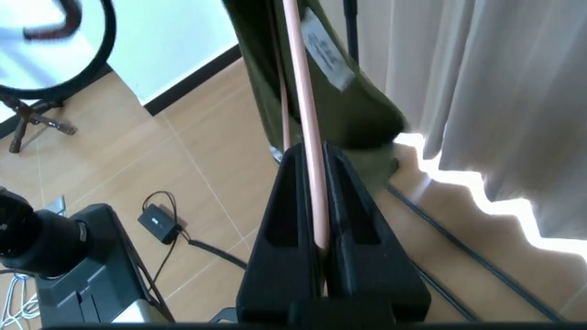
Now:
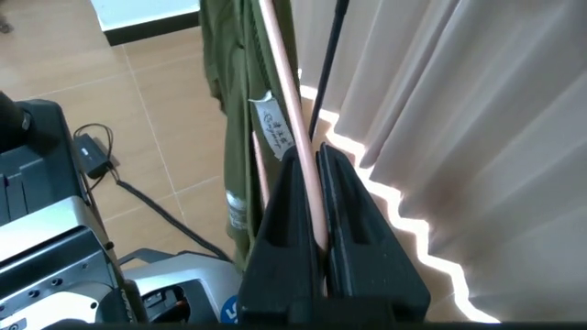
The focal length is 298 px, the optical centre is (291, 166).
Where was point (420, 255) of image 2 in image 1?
[531, 239]
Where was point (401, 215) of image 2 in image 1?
[491, 200]
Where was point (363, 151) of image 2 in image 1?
[423, 141]
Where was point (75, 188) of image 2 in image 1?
[138, 290]
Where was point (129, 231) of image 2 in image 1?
[212, 287]
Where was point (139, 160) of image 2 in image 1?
[204, 215]
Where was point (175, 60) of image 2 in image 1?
[210, 110]
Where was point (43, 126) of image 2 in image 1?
[98, 231]
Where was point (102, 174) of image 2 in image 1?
[174, 238]
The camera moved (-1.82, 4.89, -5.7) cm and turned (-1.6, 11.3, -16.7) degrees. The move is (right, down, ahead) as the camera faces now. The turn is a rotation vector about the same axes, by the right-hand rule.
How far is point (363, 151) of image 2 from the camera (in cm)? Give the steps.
In image 1: (423, 141)
Lens distortion: small
Corrected for the turn = (423, 141) rotated by (1.6, -11.3, 16.7) degrees = (361, 163)
Shift in y = 163 - 151 = 12 px
Pixels from centre = 163 - 166 = -3 px
Depth = (focal length × move down - pixels from centre × move ahead) / shift = (298 × 4.89 - (-3) × (-5.7)) / 12 = (1457.22 - 17.1) / 12 = 1440.12 / 12 = 120.0 cm
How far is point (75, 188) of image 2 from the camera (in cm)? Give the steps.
In image 1: (138, 290)
Lens distortion: small
Corrected for the turn = (138, 290) rotated by (1.6, -11.3, 16.7) degrees = (23, 233)
Shift in x = 23 - 75 = -52 px
Pixels from centre = 23 - 291 = -268 px
Depth = (focal length × move right - pixels from centre × move ahead) / shift = (298 × (-1.82) - (-268) × (-5.7)) / (-52) = (-542.36 - 1527.6) / (-52) = -2069.96 / (-52) = 39.8 cm
